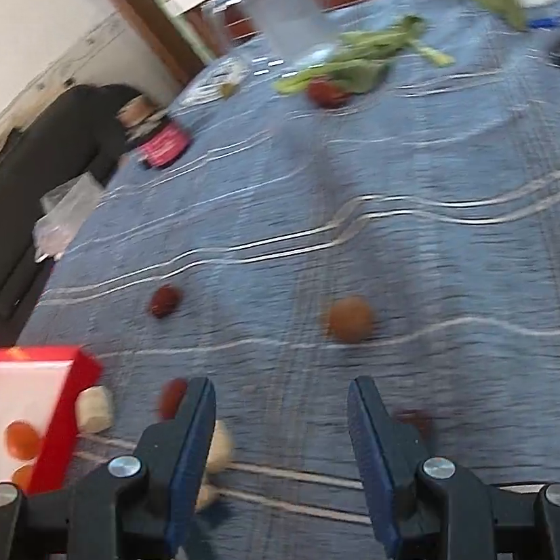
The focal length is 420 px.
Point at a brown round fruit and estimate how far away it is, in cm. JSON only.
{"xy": [349, 323], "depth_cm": 19.8}
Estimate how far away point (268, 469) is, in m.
0.188
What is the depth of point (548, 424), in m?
0.131
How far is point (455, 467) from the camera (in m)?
0.076
